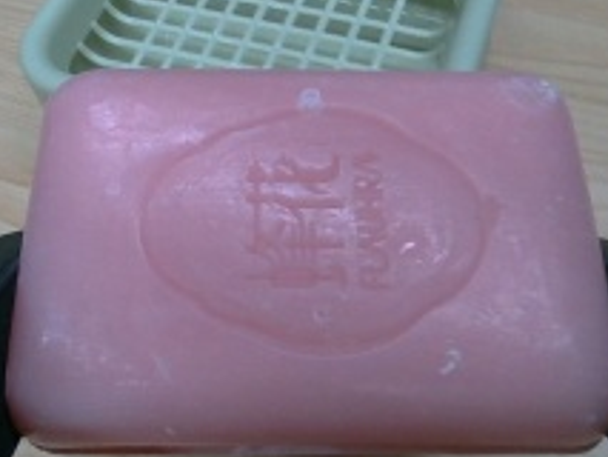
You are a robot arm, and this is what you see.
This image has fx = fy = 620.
### Determine whether the point at x=129, y=218 or the point at x=95, y=49 is closer to the camera. Answer in a sentence.
The point at x=129, y=218 is closer to the camera.

### camera to the pink soap bar @ x=318, y=261 distance pls
(in metres) Tell me briefly.
0.072 metres from the camera.

### Say the depth of the point at x=312, y=267. (in metres) Answer in a sentence.
Its depth is about 0.071 metres.

